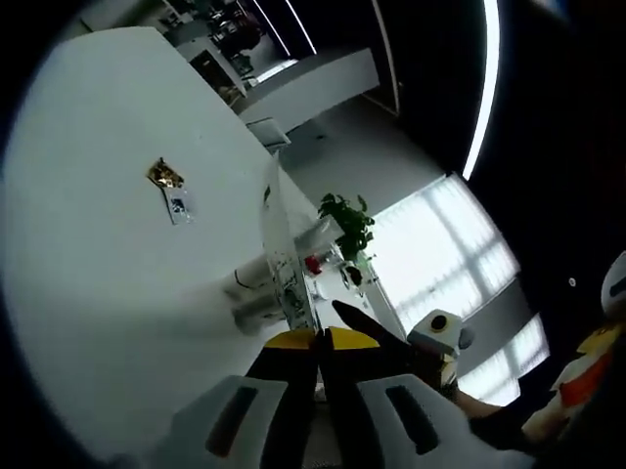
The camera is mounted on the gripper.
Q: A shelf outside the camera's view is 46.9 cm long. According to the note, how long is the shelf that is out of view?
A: 46.9 cm
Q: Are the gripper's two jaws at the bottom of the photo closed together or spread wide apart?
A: Closed together
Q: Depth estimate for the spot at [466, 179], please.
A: Approximately 7.1 ft
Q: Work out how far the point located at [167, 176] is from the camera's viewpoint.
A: Approximately 0.8 ft
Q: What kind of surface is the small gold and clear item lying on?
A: It is lying on a plain white tabletop.
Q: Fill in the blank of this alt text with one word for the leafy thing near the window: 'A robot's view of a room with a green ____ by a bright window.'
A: Plant
